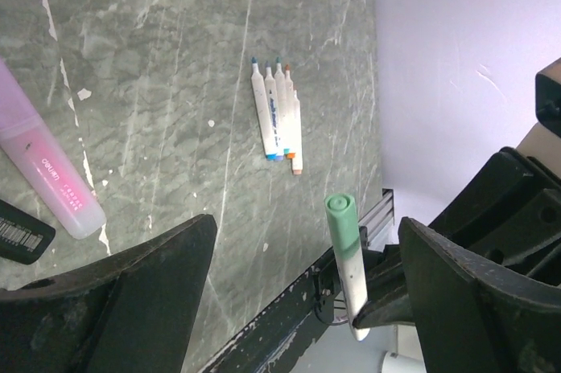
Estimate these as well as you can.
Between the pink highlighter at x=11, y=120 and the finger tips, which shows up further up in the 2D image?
the pink highlighter at x=11, y=120

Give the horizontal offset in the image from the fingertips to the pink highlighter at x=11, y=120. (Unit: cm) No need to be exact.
left by 16 centimeters

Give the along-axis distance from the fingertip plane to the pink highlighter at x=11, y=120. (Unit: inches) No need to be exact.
2 inches

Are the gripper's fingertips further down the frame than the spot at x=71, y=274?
no

